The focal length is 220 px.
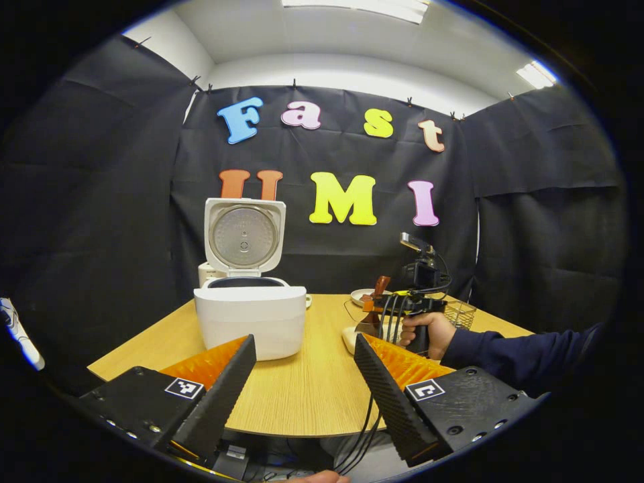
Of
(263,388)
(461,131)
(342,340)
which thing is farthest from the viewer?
(461,131)

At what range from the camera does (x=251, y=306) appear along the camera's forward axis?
0.34 m

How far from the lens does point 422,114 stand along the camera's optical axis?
108.6cm

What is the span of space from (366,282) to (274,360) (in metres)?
0.76

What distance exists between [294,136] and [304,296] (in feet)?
3.17

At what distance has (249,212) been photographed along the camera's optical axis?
55.8cm

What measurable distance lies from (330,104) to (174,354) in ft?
4.65

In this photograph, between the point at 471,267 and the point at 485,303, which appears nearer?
the point at 485,303

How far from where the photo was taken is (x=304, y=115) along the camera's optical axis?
3.254ft

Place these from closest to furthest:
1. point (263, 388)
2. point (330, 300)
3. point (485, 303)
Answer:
1. point (263, 388)
2. point (330, 300)
3. point (485, 303)

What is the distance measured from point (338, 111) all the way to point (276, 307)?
1193mm

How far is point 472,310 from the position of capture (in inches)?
17.80

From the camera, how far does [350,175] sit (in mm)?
1052

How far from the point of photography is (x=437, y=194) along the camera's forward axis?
1083 mm

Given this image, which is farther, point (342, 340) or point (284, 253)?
point (284, 253)

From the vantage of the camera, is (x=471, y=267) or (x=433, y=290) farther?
(x=471, y=267)

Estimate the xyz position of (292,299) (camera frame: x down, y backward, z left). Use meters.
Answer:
(0.119, -0.369, 0.053)

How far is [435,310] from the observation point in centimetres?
30.6

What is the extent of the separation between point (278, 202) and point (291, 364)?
0.47m

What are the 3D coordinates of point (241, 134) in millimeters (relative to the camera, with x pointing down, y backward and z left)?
(-648, -947, 420)

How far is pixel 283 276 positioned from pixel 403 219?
70.0cm

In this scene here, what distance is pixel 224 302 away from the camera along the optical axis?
317 millimetres

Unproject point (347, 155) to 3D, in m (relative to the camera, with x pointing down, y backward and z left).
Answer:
(-0.519, -1.045, -0.139)
